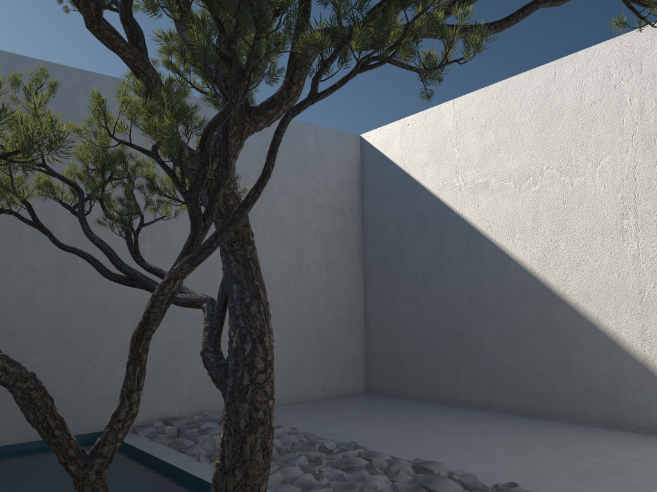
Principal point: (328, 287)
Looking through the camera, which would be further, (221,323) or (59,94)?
(59,94)

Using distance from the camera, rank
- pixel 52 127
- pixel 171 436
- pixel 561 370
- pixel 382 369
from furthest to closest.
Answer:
pixel 382 369, pixel 561 370, pixel 171 436, pixel 52 127

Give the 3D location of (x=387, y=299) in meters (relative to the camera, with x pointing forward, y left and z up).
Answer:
(5.74, -0.60, -0.13)

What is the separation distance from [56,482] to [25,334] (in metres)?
1.28

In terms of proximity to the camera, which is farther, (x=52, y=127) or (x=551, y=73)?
(x=551, y=73)

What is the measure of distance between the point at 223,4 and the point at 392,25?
1.08 feet

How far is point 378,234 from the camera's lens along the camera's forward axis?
5.85m

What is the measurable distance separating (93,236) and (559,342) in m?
3.51

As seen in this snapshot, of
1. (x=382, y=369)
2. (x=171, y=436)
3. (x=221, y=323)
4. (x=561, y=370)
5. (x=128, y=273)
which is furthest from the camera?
(x=382, y=369)

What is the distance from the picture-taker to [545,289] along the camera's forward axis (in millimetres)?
4396

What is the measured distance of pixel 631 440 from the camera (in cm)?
362

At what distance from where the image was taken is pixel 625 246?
12.9 ft

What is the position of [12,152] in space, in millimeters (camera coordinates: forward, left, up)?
(708, 394, 168)

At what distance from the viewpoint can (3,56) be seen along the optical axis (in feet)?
13.1

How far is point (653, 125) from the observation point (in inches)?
150

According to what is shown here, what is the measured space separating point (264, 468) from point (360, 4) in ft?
4.06

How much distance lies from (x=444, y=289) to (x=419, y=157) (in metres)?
1.30

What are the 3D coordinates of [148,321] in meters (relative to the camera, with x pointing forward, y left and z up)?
(1.35, 0.43, -0.08)

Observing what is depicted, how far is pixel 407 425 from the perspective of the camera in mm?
4261

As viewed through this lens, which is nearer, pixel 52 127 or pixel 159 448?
pixel 52 127

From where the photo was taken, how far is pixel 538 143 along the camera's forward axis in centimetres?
446

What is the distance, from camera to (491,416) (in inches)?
178

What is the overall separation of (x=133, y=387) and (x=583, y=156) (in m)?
3.82
